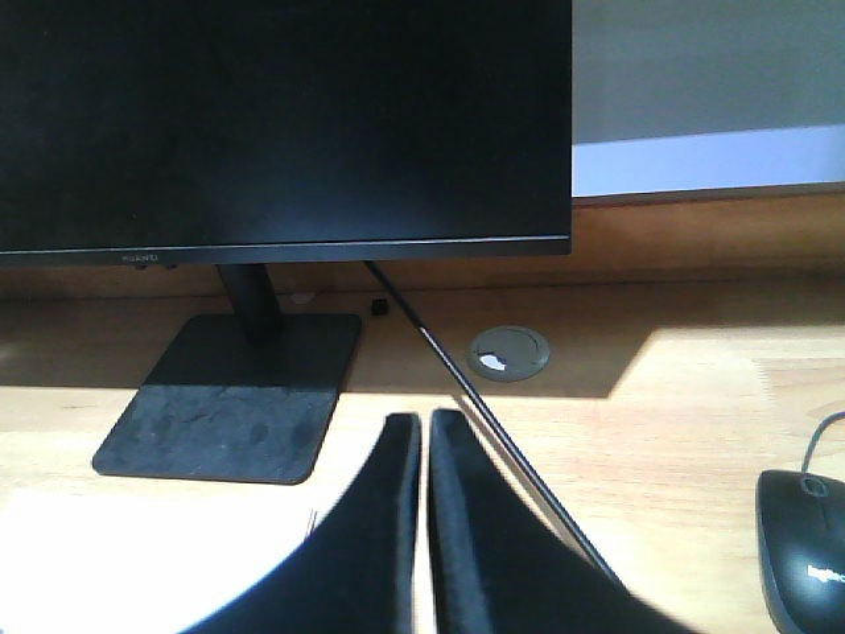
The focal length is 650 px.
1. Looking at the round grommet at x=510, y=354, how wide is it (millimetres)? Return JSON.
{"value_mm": 66}
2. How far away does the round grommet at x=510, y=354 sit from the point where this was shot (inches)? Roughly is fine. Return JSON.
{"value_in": 21}
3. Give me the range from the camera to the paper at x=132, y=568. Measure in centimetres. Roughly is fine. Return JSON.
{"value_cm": 42}
